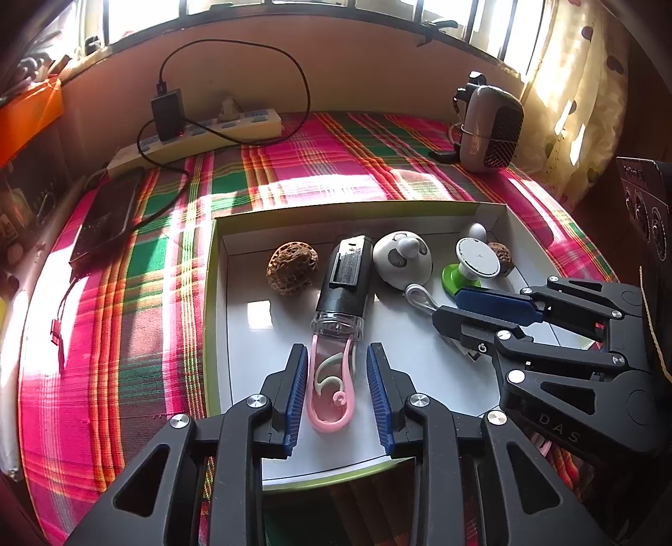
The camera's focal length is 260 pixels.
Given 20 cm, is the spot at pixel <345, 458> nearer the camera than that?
Yes.

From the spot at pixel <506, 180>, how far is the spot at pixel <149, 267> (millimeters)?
approx 470 mm

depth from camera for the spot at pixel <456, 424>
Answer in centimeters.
I'd estimate 7 cm.

